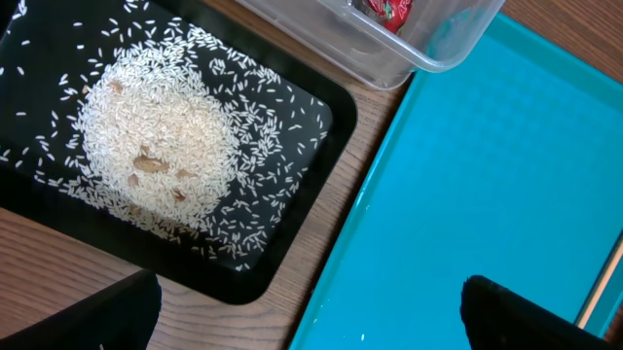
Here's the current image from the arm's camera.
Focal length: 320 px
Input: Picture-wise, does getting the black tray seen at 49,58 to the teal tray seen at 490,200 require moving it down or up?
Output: down
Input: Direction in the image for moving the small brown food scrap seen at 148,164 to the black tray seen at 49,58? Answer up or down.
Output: up
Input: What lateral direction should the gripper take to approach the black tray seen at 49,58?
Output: left
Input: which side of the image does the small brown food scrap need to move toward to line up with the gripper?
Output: right
